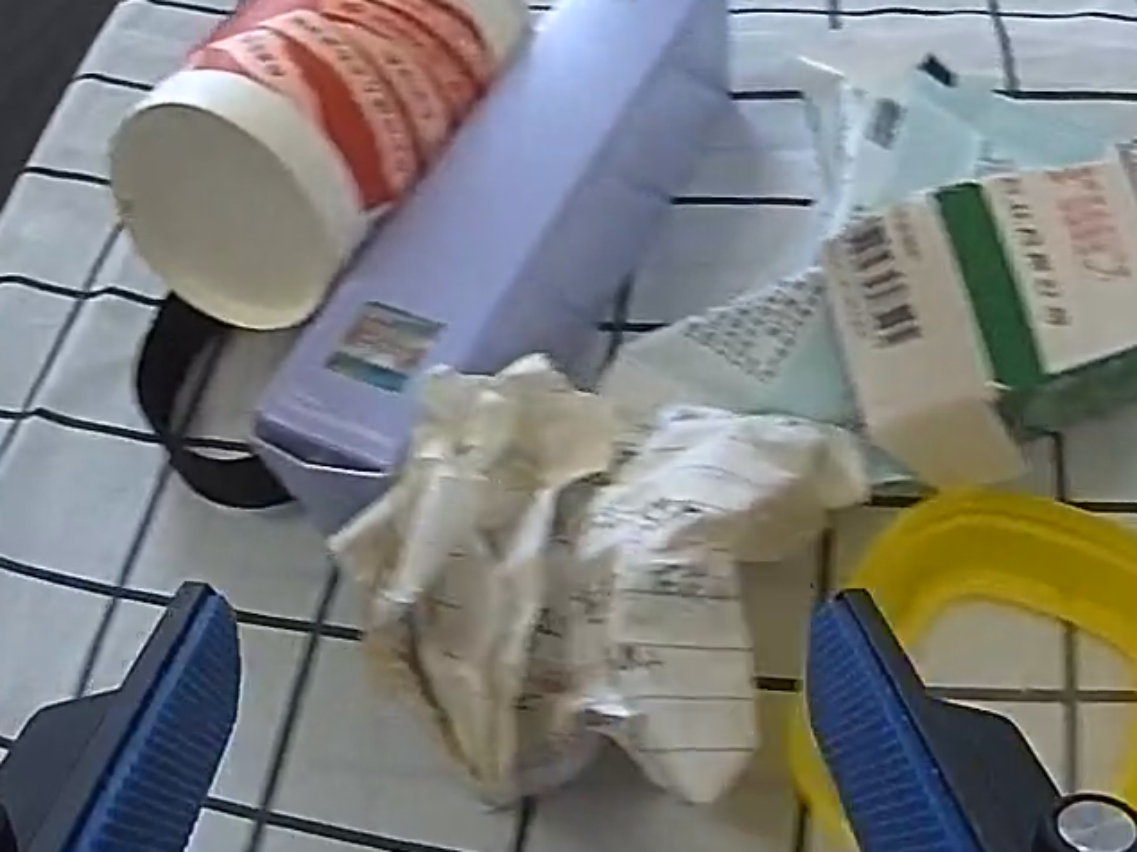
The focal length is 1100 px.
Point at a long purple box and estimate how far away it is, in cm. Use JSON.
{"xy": [508, 253], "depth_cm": 19.8}
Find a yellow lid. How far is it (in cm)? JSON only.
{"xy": [1037, 553], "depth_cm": 17.7}
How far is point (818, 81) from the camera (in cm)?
23.4
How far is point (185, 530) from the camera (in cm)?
22.3
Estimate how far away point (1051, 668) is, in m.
0.173
